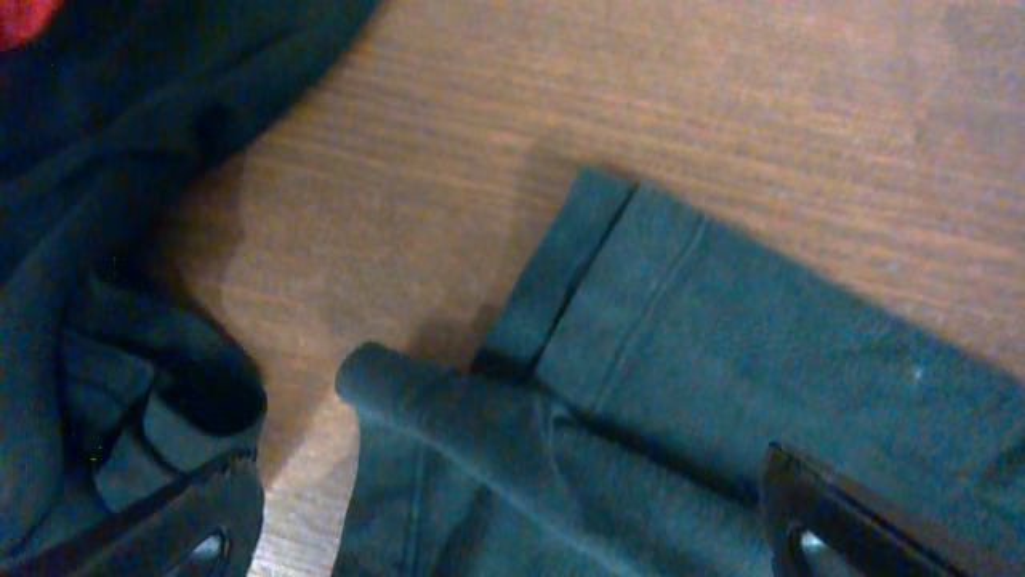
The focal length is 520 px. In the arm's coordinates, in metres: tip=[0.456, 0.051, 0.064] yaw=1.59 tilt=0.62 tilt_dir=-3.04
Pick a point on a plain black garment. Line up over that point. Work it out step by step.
Plain black garment: at (561, 462)
Where the gripper would land: (521, 438)
Offset right in the image ≈ 0.012 m
Offset up in the image ≈ -0.007 m
Image right, in the arm's axes = (cos(yaw), sin(yaw)) = (cos(1.59), sin(1.59)) = (-0.019, 1.000)
Image up, in the arm's axes = (-sin(yaw), cos(yaw)) = (-1.000, -0.019)
Move = offset right * image right + offset up * image up = 0.012 * (-0.019, 1.000) + (-0.007) * (-1.000, -0.019) = (0.007, 0.012) m
Target = tip + move = (0.456, 0.051) + (0.007, 0.012) = (0.463, 0.063) m
Distance to move = sqrt(0.007^2 + 0.012^2) = 0.014 m
Lined up before moving (within 0.02 m)? 0.014 < 0.02, so yes
